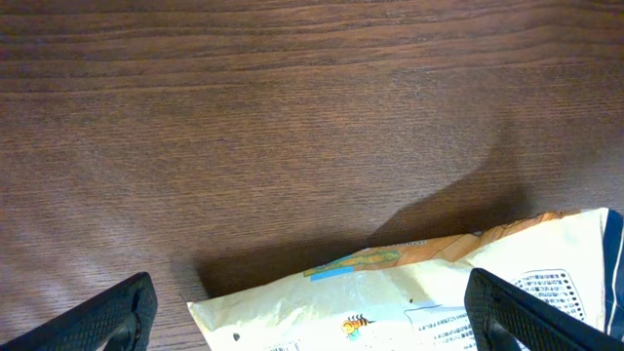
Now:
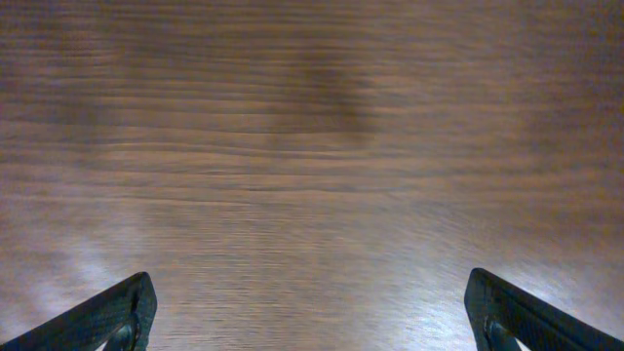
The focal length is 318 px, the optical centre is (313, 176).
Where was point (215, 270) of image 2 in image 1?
[214, 157]
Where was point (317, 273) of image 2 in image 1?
[308, 151]
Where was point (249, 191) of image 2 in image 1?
[238, 72]
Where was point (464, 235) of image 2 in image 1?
[438, 103]
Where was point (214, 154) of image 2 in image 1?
[203, 37]
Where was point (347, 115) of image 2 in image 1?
out of view
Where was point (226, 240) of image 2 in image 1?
[221, 124]
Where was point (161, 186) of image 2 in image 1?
[155, 74]
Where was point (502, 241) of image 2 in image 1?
[473, 106]
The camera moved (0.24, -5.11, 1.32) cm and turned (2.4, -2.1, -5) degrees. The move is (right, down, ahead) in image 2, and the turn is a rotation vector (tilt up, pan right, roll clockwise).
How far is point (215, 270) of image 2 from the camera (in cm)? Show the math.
In image 1: (214, 157)
Lens distortion: small
With the camera's turn undone = (214, 157) rotated by (-2.4, 2.1, 5) degrees = (228, 163)
Disparity in y = 163 - 270 = -107 px
Pixels from centre = 163 - 176 = -13 px
Depth = (focal length * move down - pixels from centre * move ahead) / disparity = (318 * (-5.11) - (-13) * 1.32) / (-107) = (-1624.98 - (-17.16)) / (-107) = -1607.82 / (-107) = 15.0 cm
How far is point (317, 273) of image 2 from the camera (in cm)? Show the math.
In image 1: (308, 151)
Lens distortion: small
With the camera's turn undone = (308, 151) rotated by (-2.4, 2.1, 5) degrees = (321, 165)
Disparity in y = 165 - 273 = -108 px
Pixels from centre = 165 - 176 = -11 px
Depth = (focal length * move down - pixels from centre * move ahead) / disparity = (318 * (-5.11) - (-11) * 1.32) / (-108) = (-1624.98 - (-14.52)) / (-108) = -1610.46 / (-108) = 14.9 cm
